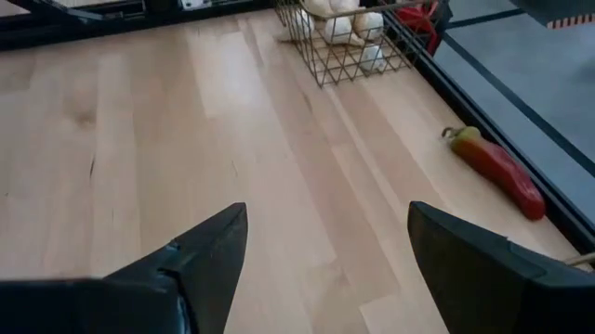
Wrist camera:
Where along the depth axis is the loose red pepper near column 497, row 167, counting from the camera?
around 34.1 centimeters
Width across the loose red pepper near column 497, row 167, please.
around 3.5 centimeters
